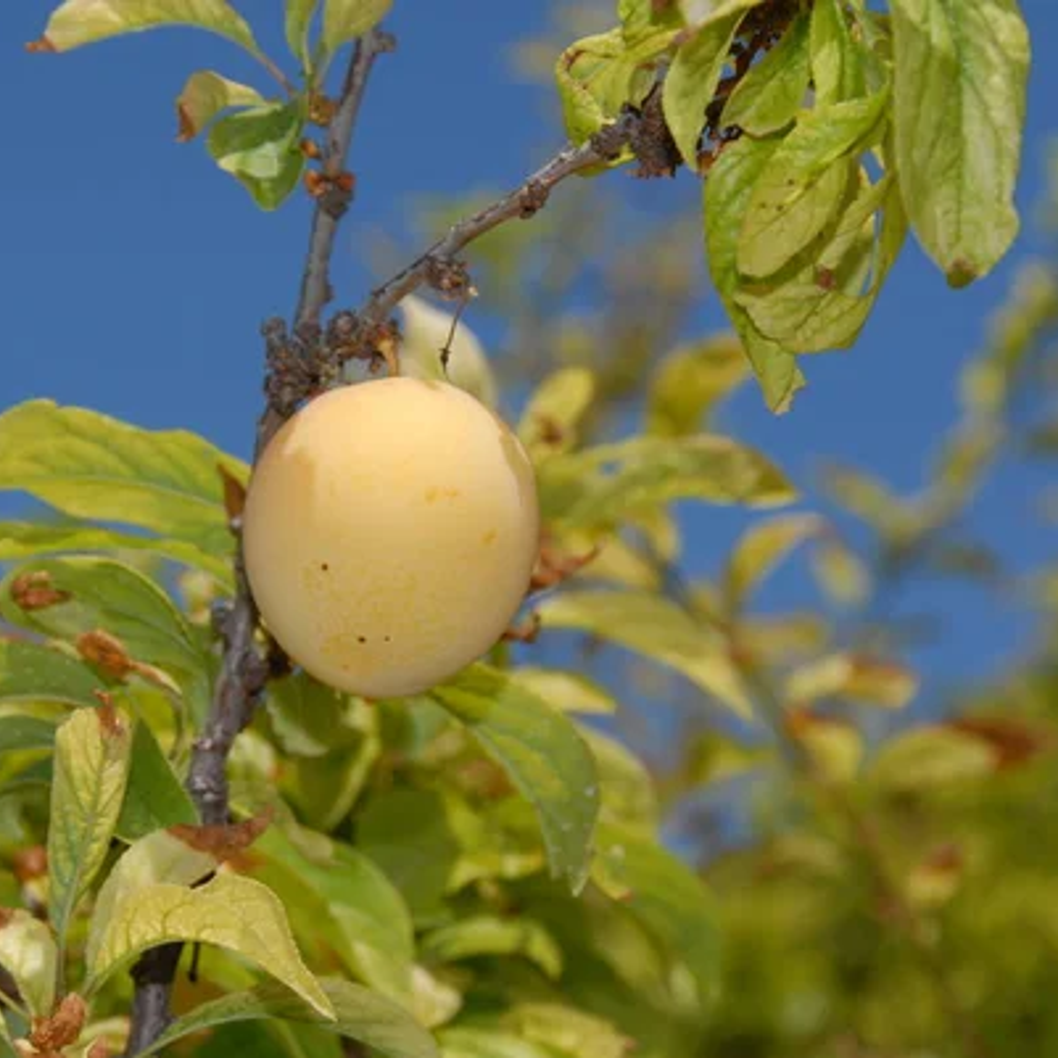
The ripe fruit on branch at (391, 534) and the green leaf at (101, 473) are 5.2 centimeters apart.
Between the thin stem at (336, 178) and the brown branch at (531, 201), the distance is 3.6 centimeters.
From the lens, the thin stem at (336, 178) is about 34.7 centimeters away.
As the crow flies, the point at (806, 59) to the point at (106, 592) is 11.8 centimeters.
The estimated depth of the point at (304, 539) from the camera is 33.4 centimeters.
The Euclidean distance from the point at (304, 539) to the point at (156, 639) measures 3.3 centimeters.
The distance between the camera and the green leaf at (101, 473) comes out to 36.8 centimeters.
